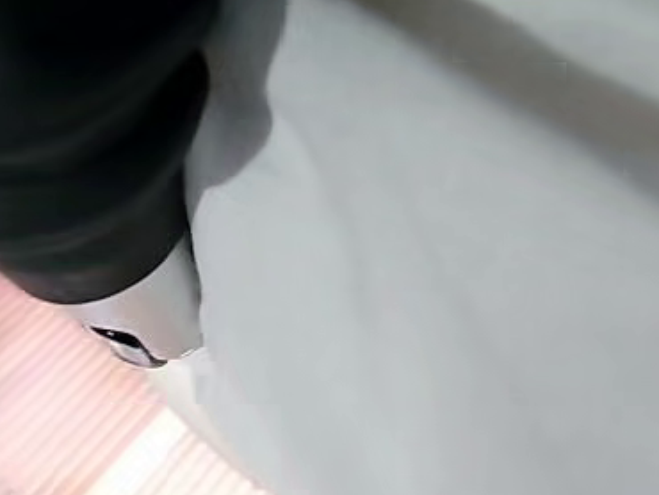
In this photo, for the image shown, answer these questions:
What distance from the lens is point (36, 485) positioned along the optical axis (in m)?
1.34

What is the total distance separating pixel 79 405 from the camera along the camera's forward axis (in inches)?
57.53

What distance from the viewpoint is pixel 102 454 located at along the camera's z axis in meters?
1.41

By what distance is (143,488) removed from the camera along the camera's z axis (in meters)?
1.38
